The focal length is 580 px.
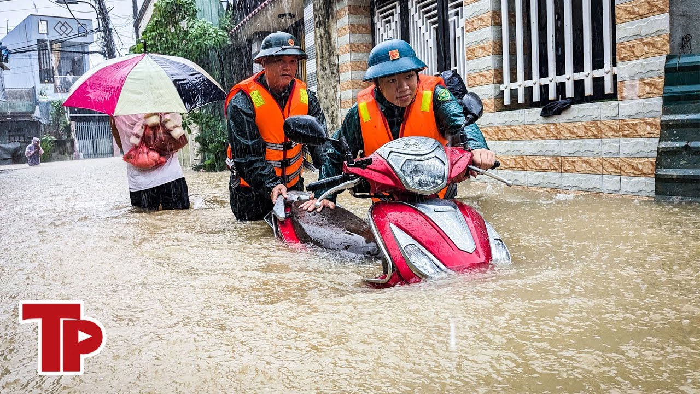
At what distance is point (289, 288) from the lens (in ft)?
11.0

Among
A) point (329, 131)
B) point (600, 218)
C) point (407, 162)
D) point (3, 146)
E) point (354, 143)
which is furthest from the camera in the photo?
point (3, 146)

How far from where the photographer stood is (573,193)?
647 centimetres

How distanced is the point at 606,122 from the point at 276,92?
3463mm

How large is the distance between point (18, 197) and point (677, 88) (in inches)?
427

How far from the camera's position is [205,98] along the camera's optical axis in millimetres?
7309

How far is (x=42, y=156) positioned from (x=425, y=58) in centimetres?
3182

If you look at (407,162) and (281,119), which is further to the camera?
(281,119)

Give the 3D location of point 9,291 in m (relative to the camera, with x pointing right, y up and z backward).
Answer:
(-2.16, -0.60, -3.67)

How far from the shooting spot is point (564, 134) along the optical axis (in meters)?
6.61

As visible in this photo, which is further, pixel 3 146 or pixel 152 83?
pixel 3 146

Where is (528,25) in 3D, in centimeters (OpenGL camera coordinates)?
(228, 220, -742)

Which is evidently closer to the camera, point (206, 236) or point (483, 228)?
point (483, 228)

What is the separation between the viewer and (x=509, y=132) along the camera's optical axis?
7.44 m

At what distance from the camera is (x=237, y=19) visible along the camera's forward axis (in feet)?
55.2

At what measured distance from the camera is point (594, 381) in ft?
6.33

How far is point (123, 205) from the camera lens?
8.39 meters

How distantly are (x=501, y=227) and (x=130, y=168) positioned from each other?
4.80 metres

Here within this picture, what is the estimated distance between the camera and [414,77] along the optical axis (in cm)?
367

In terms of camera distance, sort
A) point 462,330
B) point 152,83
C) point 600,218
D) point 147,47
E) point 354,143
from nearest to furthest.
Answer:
point 462,330 → point 354,143 → point 600,218 → point 152,83 → point 147,47

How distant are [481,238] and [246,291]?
4.50 feet

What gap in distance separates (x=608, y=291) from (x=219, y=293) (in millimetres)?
2081

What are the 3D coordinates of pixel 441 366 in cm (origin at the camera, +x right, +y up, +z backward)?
(33, -62, -211)
